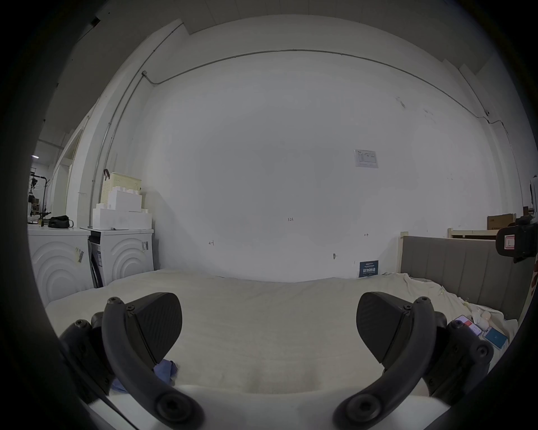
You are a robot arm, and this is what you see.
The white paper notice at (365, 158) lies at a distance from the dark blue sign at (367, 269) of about 92 centimeters.
